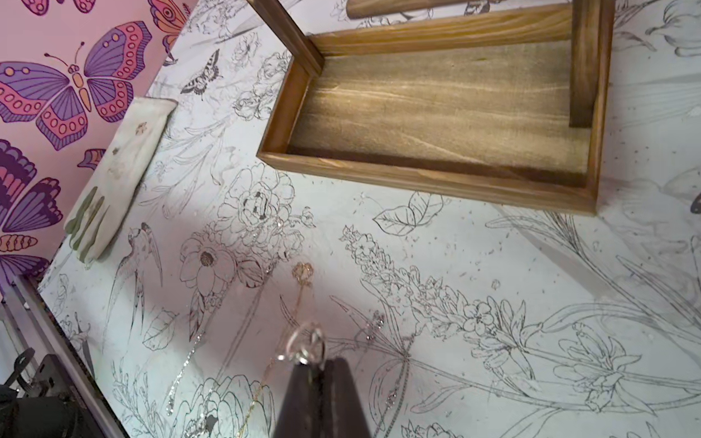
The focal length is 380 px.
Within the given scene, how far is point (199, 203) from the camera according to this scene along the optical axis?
47.1 cm

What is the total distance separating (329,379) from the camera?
0.090 meters

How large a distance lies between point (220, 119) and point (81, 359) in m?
0.343

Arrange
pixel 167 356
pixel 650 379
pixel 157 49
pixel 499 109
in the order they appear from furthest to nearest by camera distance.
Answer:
pixel 157 49
pixel 167 356
pixel 499 109
pixel 650 379

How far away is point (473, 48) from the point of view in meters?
0.357

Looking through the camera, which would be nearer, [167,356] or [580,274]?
[580,274]

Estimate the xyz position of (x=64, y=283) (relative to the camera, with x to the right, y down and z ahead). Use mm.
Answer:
(-436, 90, 552)

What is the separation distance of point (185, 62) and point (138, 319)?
38.5 cm

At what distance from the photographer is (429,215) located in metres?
0.335

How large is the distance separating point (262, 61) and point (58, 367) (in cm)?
46.5

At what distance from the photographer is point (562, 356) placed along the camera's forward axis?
27.1 cm

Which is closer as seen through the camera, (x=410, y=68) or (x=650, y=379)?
(x=650, y=379)

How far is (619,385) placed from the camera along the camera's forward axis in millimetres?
256

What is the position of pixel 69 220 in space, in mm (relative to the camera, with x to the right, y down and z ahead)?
(-454, 2, 575)

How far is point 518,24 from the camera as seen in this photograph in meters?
0.317

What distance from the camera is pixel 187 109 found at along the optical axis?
54.8 cm

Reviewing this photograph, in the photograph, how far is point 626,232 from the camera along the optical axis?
0.897 feet

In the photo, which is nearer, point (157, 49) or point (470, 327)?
point (470, 327)

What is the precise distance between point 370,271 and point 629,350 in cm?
17.9

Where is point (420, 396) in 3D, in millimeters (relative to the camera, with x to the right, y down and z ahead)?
(50, 120, 301)

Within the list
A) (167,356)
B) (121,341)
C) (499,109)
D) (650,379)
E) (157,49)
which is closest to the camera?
(650,379)

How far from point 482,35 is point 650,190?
174mm

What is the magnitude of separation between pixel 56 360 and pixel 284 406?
0.577m
